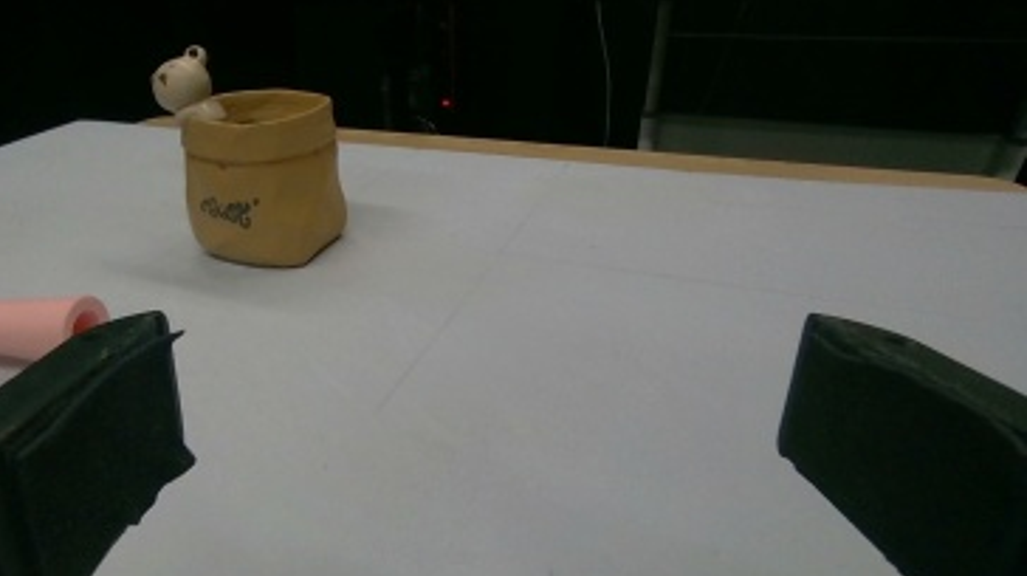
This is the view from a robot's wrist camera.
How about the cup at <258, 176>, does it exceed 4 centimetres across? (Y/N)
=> Y
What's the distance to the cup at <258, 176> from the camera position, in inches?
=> Its depth is about 11.6 inches.
